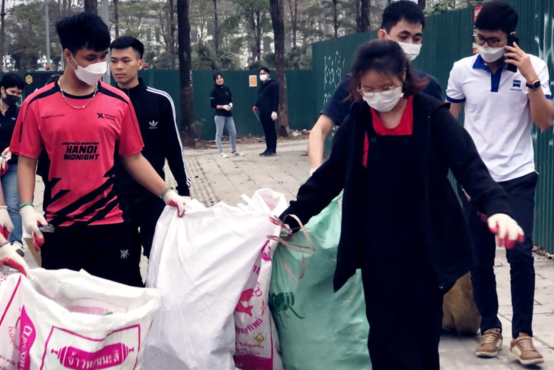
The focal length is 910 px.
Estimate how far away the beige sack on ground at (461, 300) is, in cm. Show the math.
Edge pixels: (468, 272), (464, 335)
Physical size: about 38.4 cm
Apparent size = sqrt((468 - 464)^2 + (335 - 272)^2) = 63 px
Distance from the camera = focal length * physical size / apparent size = 910 * 38.4 / 63 = 554.7 cm
